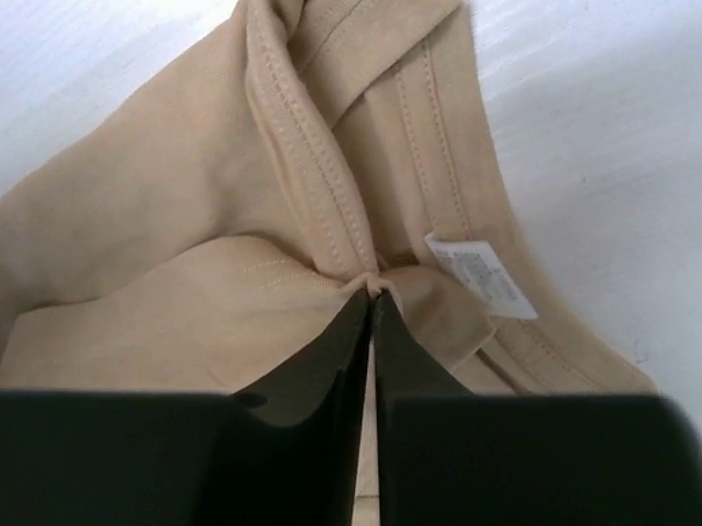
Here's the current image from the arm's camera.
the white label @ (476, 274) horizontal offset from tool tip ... 3.0 centimeters to the right
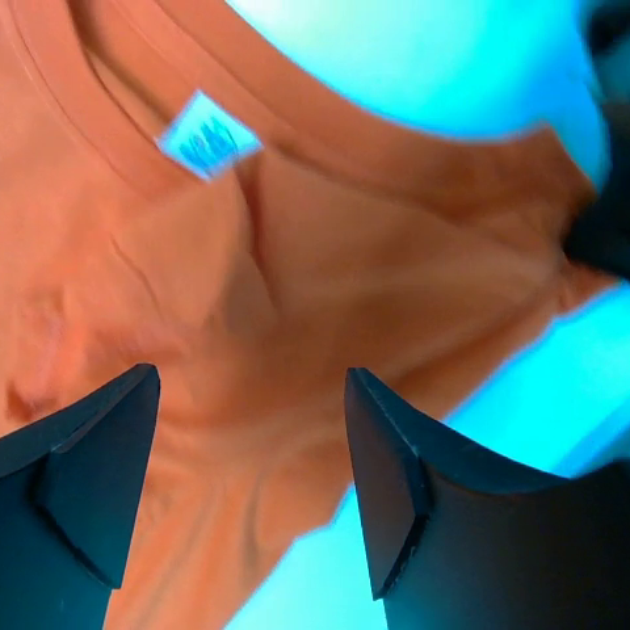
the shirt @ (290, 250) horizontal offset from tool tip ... 1.4 centimeters to the right
